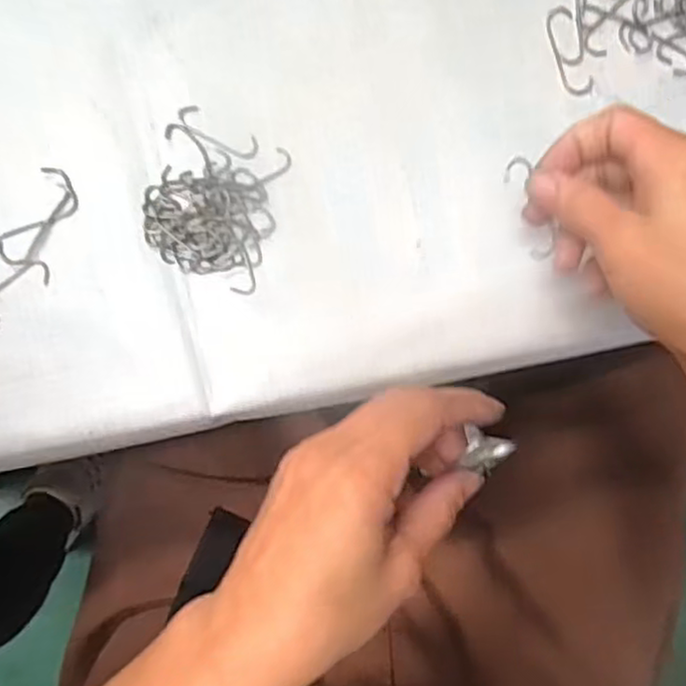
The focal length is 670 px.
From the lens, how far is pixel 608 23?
0.347 m

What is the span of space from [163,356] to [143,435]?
1.58 inches

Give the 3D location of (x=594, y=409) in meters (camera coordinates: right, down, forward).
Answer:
(0.185, 0.049, 0.468)

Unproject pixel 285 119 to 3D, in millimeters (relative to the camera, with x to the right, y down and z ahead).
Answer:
(-26, -108, 341)

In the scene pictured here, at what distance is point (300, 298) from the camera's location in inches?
13.29

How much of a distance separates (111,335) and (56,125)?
0.100 meters

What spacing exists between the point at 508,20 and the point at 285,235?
16.0cm

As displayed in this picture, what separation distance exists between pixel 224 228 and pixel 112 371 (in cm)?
8.6

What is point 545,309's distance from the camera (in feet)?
1.105

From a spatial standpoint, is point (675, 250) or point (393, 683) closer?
point (675, 250)

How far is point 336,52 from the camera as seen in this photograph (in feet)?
1.130

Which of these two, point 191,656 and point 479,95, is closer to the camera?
point 191,656

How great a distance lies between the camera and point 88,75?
0.339m

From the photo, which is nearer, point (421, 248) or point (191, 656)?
point (191, 656)

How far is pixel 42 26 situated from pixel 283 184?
0.128m

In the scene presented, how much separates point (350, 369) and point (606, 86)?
7.87 inches

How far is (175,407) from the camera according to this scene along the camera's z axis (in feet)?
1.099

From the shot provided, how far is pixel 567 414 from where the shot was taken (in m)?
0.475

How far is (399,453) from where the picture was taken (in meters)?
0.231

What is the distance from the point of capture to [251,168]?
0.339m

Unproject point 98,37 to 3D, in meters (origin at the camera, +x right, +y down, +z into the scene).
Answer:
(-0.111, -0.141, 0.341)
